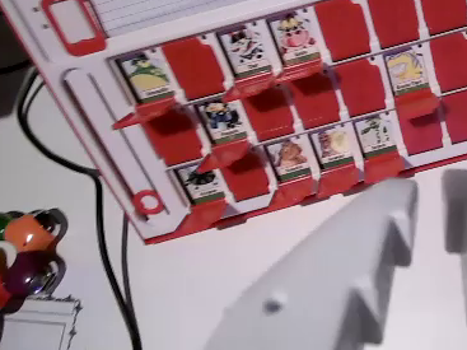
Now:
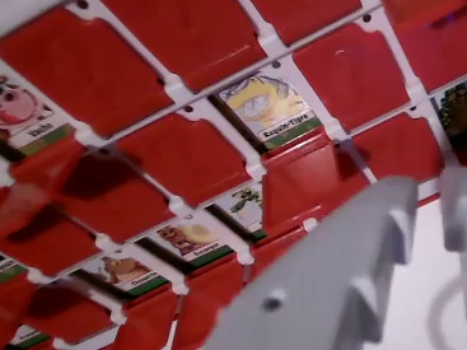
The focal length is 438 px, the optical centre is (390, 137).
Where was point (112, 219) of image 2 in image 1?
[310, 111]
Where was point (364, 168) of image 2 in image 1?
[442, 121]
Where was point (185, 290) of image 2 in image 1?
[318, 177]
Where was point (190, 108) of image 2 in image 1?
[373, 58]
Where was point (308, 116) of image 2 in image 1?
[421, 82]
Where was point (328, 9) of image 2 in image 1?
[453, 23]
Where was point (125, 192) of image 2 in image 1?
[324, 97]
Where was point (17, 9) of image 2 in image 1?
out of view
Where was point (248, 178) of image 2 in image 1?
[384, 108]
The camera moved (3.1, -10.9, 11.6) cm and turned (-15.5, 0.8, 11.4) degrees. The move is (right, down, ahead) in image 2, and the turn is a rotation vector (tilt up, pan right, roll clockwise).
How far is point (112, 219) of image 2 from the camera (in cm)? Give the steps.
In image 1: (310, 111)
Lens distortion: small
Without the rotation = (310, 111) rotated by (15.5, -0.8, -11.4) degrees = (284, 6)
Parallax in y = 6 − 219 = -213 px
Pixels from centre = 6 − 137 = -131 px
Depth = (focal length × move down − pixels from centre × move ahead) ÷ parallax = (438 × (-10.9) − (-131) × 11.6) ÷ (-213) = (-4774.2 − (-1519.6)) ÷ (-213) = -3254.6 ÷ (-213) = 15.3 cm
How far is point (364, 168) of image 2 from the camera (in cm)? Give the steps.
In image 1: (442, 121)
Lens distortion: small
Without the rotation = (442, 121) rotated by (15.5, -0.8, -11.4) degrees = (422, -11)
Parallax in y = -11 − 168 = -179 px
Pixels from centre = -11 − 137 = -148 px
Depth = (focal length × move down − pixels from centre × move ahead) ÷ parallax = (438 × (-10.9) − (-148) × 11.6) ÷ (-179) = (-4774.2 − (-1716.8)) ÷ (-179) = -3057.4 ÷ (-179) = 17.1 cm
